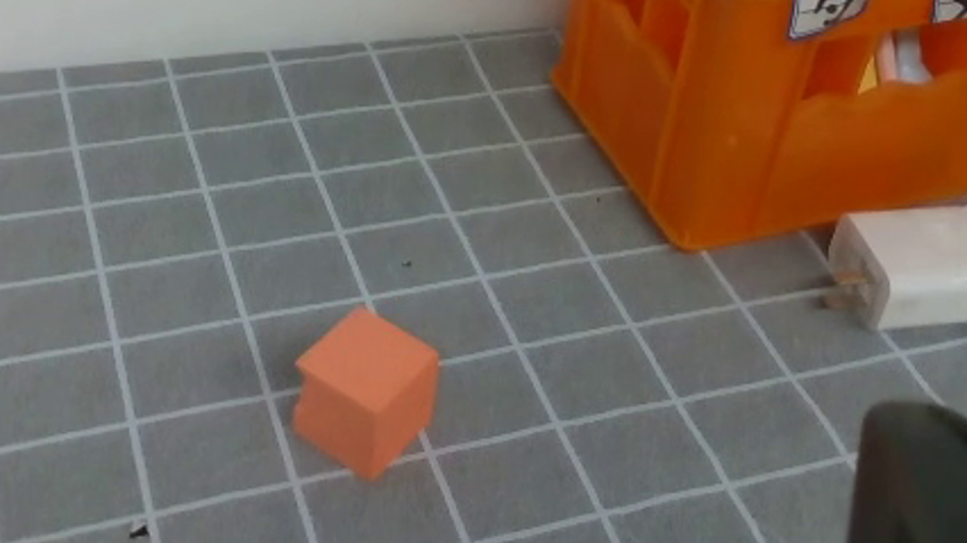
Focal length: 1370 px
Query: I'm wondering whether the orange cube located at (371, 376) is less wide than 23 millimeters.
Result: Nope
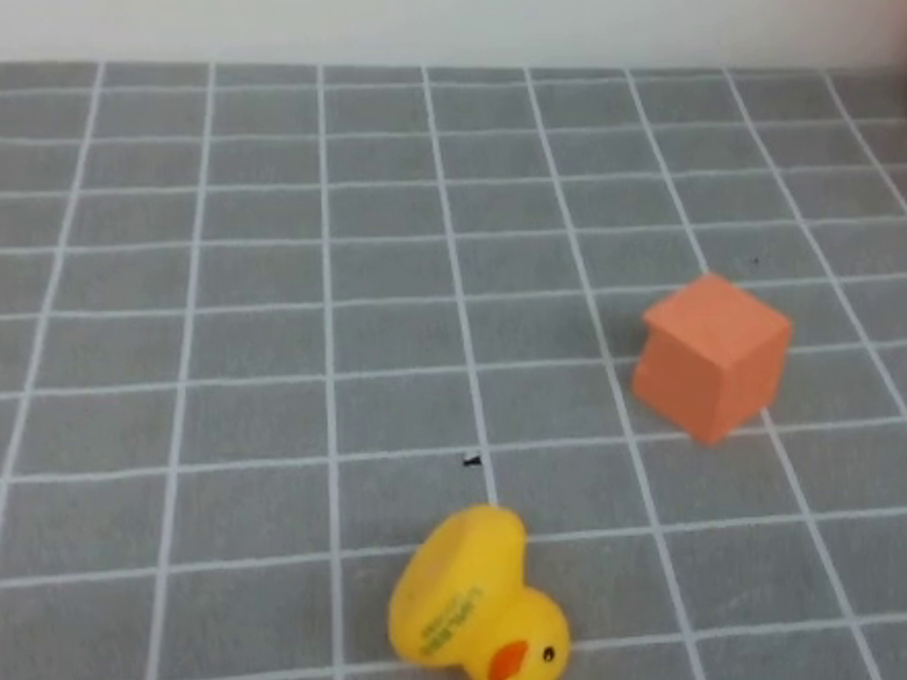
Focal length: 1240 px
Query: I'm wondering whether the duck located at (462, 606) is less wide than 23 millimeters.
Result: Nope
